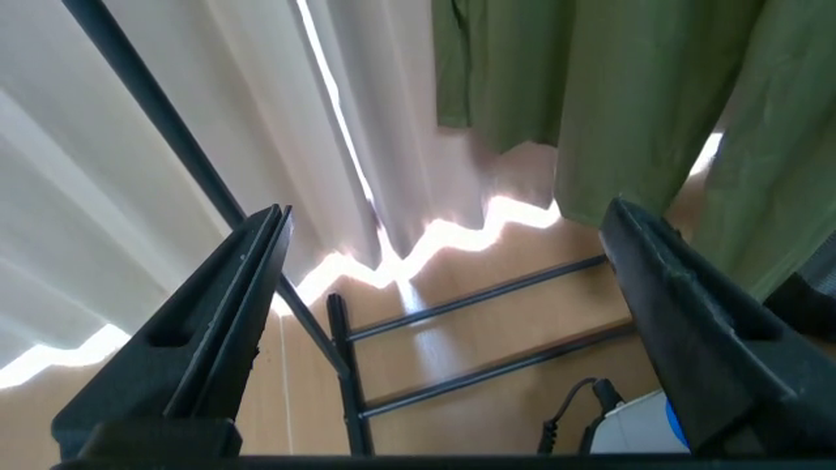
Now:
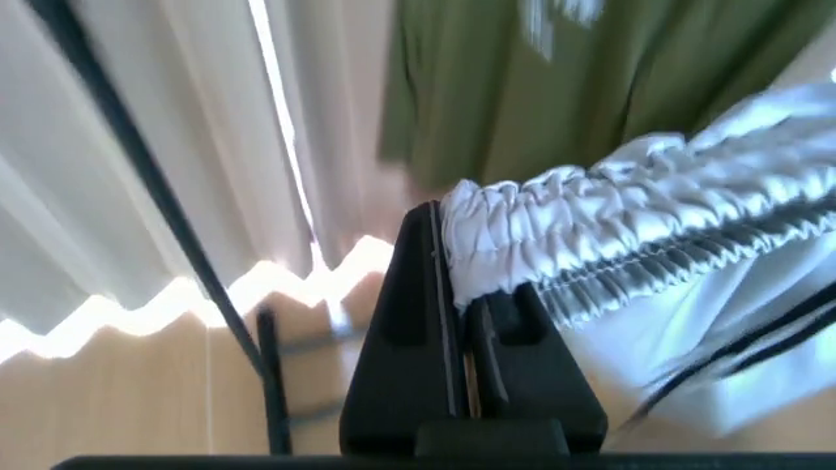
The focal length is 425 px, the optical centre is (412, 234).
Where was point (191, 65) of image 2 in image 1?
[228, 40]
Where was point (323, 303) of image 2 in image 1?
[393, 284]
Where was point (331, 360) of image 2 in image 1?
[408, 344]
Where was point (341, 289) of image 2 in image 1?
[412, 269]
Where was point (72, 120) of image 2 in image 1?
[123, 114]
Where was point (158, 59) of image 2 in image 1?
[194, 36]
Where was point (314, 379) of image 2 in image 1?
[390, 367]
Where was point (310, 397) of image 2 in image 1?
[387, 384]
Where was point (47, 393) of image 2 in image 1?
hidden
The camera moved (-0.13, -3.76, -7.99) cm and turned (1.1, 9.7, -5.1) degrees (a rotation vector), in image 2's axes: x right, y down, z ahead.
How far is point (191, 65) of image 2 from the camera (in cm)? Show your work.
Same point in image 1: (228, 40)
Lens distortion: small
Without the rotation = (228, 40) rotated by (-1.1, -9.7, 5.1) degrees = (157, 13)
Shift in y = 13 - 65 = -52 px
Pixels from centre = 13 - 234 = -221 px
Depth = (focal length * move down - pixels from centre * move ahead) / shift = (425 * (-3.76) - (-221) * (-7.99)) / (-52) = (-1598 - 1765.79) / (-52) = -3363.79 / (-52) = 64.7 cm
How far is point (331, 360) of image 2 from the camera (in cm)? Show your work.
Same point in image 1: (408, 344)
Lens distortion: small
Without the rotation = (408, 344) rotated by (-1.1, -9.7, 5.1) degrees = (325, 351)
Shift in y = 351 - 360 = -9 px, too small to triangulate
Depth by eye ~ 95.7 cm
